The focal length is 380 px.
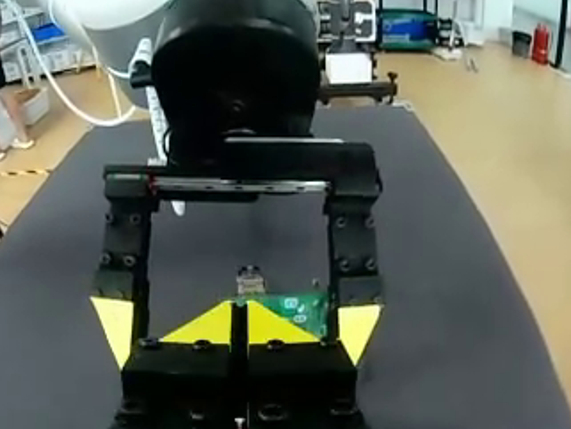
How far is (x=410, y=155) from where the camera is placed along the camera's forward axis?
0.565 meters

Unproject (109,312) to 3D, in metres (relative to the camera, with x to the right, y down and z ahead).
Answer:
(-0.076, 0.045, 0.149)

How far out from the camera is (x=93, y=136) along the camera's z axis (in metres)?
0.689

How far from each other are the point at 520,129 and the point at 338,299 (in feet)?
8.375

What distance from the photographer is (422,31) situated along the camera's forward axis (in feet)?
11.209

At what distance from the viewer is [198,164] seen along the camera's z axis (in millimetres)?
176

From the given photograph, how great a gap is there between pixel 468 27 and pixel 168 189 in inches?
185.02

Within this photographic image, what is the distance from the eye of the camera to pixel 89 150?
0.647 meters

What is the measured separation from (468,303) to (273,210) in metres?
0.266

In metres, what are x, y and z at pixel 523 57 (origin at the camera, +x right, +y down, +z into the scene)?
(2.759, -1.658, 3.362)

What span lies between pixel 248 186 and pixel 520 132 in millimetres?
2492

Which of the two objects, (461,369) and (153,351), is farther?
(461,369)

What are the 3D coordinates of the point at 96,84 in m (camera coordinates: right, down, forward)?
(-1.966, -1.329, 3.400)

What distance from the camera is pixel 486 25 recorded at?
12.154ft

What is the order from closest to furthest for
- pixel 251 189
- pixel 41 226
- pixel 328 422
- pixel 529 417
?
1. pixel 328 422
2. pixel 251 189
3. pixel 529 417
4. pixel 41 226

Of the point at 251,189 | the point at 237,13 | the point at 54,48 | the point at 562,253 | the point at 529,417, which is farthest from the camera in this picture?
the point at 54,48

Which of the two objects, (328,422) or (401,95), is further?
(401,95)

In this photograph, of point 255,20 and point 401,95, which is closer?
point 255,20

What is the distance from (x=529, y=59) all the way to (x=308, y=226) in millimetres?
4286

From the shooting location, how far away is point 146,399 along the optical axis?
0.266 feet

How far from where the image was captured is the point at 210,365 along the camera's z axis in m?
0.087

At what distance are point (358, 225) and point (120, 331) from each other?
118mm

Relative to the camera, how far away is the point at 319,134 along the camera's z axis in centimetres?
63.3
